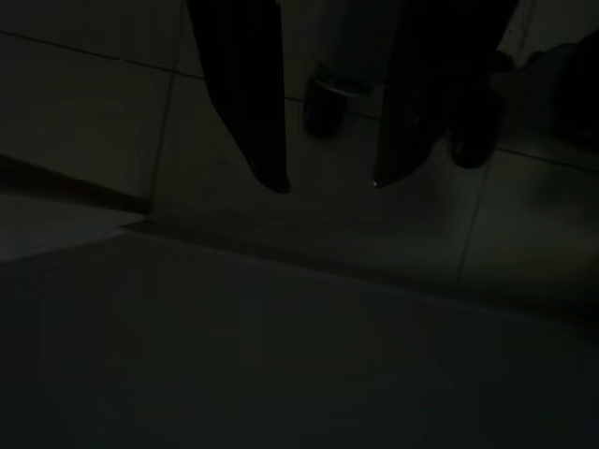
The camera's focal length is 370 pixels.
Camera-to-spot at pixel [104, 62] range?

65.2cm

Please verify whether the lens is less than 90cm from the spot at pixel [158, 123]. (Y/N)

Y

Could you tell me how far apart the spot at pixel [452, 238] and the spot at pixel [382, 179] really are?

66.5cm

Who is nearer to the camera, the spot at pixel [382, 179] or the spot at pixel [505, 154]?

The spot at pixel [382, 179]

